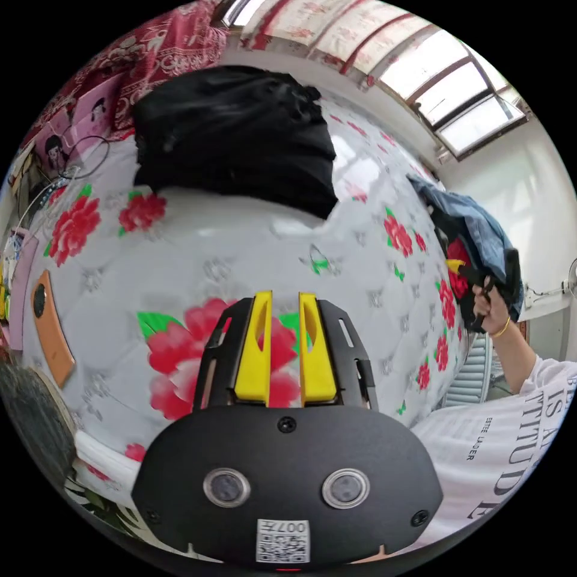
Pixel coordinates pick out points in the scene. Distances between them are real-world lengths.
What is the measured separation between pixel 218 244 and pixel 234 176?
0.112 m

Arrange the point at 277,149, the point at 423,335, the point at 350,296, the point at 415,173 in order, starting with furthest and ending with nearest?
the point at 415,173
the point at 423,335
the point at 350,296
the point at 277,149

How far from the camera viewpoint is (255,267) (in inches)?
9.10

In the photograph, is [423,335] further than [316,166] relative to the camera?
Yes

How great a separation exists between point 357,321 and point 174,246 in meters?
0.309

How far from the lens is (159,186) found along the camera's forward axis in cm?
18.1

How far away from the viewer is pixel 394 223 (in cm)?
43.1

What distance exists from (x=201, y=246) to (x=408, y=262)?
0.499 meters

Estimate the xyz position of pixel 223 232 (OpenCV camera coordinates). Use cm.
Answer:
(-9.8, -8.8, 22.3)

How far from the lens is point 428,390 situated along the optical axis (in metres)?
0.343

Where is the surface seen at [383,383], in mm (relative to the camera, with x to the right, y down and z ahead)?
(185, 179, 280)

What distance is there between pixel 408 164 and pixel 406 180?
0.422m

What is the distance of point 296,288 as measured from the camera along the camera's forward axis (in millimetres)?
249

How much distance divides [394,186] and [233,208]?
66.2cm

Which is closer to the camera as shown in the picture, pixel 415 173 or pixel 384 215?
pixel 384 215

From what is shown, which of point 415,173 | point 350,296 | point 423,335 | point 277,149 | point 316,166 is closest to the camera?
point 277,149

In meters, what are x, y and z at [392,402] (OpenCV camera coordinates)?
(0.217, 0.236, 0.280)

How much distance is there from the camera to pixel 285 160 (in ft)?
0.674

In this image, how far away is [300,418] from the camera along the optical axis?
0.048 meters

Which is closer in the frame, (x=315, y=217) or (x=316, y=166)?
(x=316, y=166)

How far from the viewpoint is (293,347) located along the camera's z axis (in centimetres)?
22.6

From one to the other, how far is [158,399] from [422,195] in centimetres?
120.8

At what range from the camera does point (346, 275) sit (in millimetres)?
296
